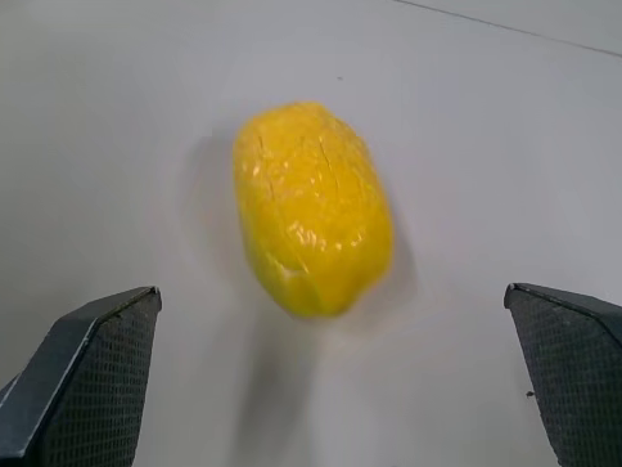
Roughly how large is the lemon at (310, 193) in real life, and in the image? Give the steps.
Physical size ≈ 7.0 cm
Edges: (291, 104), (336, 315)
Size in the image = sqrt((336 - 291)^2 + (315 - 104)^2) = 216 px
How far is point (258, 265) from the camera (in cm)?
15.5
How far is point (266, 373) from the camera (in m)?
0.15
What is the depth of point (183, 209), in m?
0.18
